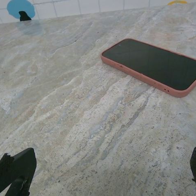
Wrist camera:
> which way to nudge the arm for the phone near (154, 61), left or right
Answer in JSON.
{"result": "right"}
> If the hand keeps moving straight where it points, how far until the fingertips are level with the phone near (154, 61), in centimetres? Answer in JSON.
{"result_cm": 15.9}
